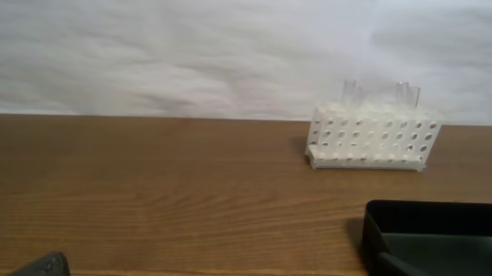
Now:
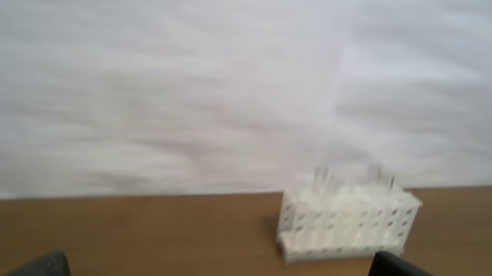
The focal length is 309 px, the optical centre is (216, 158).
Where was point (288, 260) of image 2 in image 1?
[314, 165]
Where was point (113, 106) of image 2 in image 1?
[164, 31]
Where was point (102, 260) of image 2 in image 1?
[155, 158]
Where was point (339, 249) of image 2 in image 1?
[363, 159]
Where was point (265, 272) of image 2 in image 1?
[294, 173]
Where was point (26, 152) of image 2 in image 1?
[90, 73]
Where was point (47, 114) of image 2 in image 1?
[108, 37]
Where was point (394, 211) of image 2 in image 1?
[419, 125]
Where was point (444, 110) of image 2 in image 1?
[486, 41]
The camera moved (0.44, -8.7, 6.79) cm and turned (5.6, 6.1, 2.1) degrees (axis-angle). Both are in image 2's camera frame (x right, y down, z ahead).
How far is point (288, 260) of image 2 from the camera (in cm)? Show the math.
Same point in image 1: (314, 165)
Lens distortion: small
With the camera's turn undone = (314, 165) rotated by (-5.6, -6.1, -2.1) degrees = (280, 192)
Disparity in y = 192 - 260 = -68 px
Pixels from centre = 192 - 158 = 34 px
Depth = (focal length * move down - pixels from centre * move ahead) / disparity = (309 * (-8.7) - 34 * 6.79) / (-68) = (-2688.3 - 230.86) / (-68) = -2919.16 / (-68) = 42.9 cm
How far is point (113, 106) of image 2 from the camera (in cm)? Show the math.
Same point in image 1: (164, 31)
Lens distortion: small
With the camera's turn undone = (164, 31) rotated by (-5.6, -6.1, -2.1) degrees = (128, 65)
Disparity in y = 65 - 106 = -41 px
Pixels from centre = 65 - 158 = -93 px
Depth = (focal length * move down - pixels from centre * move ahead) / disparity = (309 * (-8.7) - (-93) * 6.79) / (-41) = (-2688.3 - (-631.47)) / (-41) = -2056.83 / (-41) = 50.2 cm
